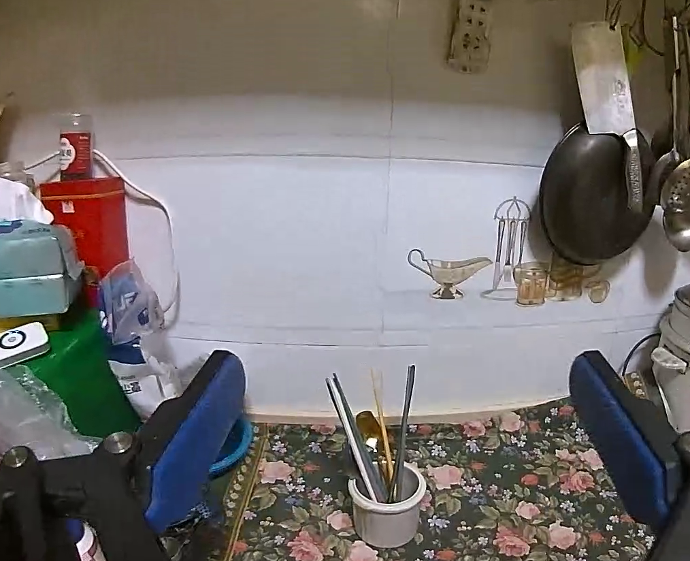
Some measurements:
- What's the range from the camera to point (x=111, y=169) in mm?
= 585
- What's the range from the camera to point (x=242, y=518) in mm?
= 504
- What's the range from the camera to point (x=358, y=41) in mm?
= 531
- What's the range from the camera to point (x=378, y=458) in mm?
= 508
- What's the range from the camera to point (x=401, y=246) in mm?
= 621
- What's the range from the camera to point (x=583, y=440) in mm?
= 620
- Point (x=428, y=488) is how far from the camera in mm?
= 565
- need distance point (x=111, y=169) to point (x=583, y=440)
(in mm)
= 920
